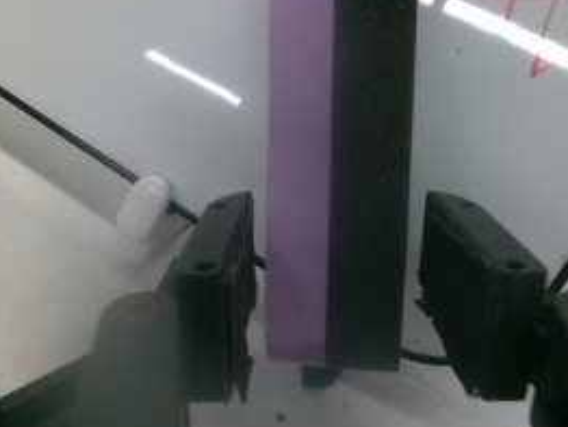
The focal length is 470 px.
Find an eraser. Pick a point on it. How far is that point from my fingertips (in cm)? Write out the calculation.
Where the fingertips would meet: at (335, 226), depth ≈ 11.2 cm
Eraser: at (339, 146), depth ≈ 8.1 cm
Ahead = object depth - fingertip depth = 8.1 - 11.2 = -3.1 cm
Right of the fingertips ≈ -0.2 cm
Down from the fingertips ≈ -1.6 cm
Straight-line distance = sqrt(ahead^2 + right^2 + down^2) = sqrt((-3.1)^2 + (-0.2)^2 + (-1.6)^2) = 3.5 cm
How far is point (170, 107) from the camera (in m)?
0.15
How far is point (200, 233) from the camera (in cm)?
8.7
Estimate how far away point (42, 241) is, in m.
0.16
